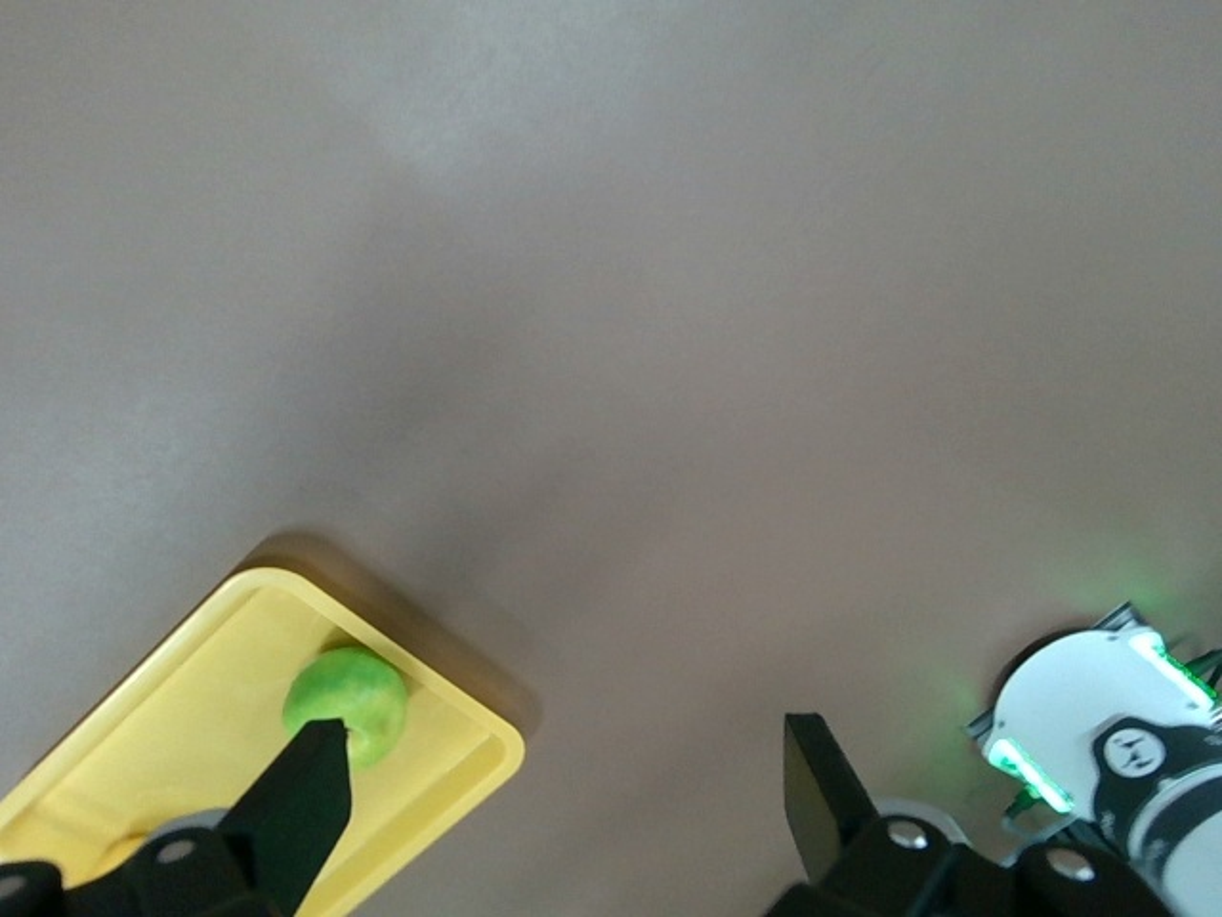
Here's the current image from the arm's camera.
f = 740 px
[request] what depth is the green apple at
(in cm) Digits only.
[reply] 49.3
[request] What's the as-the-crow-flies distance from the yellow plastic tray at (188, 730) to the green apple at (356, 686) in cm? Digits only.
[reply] 16.5
